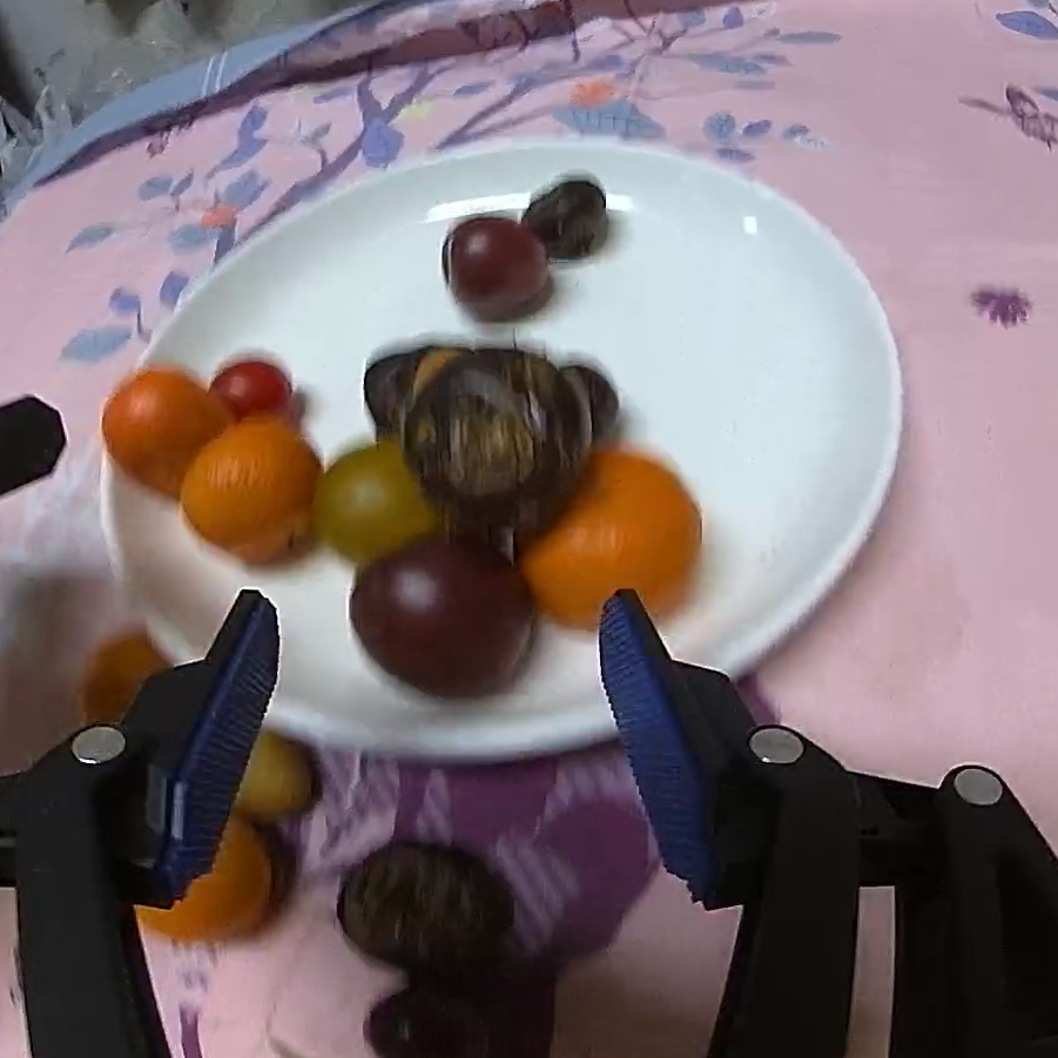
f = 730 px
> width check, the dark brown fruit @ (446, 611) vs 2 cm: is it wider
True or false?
true
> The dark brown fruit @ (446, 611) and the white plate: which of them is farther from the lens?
white plate
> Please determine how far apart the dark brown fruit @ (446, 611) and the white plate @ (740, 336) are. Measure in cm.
14.4
